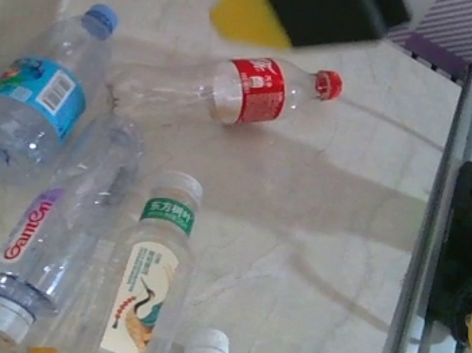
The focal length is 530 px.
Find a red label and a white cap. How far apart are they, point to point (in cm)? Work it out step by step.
Red label: pixel (260, 76), depth ≈ 48.7 cm
White cap: pixel (207, 341), depth ≈ 35.5 cm
Offset across the image ≈ 19.5 cm
Depth offset = 48.7 − 35.5 = 13.2 cm
Straight-line distance = √(offset across the image² + depth offset²) = √(19.5² + 13.2²) = 23.5 cm
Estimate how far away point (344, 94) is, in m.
0.599
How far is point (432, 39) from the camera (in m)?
0.743
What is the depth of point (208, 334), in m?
0.358
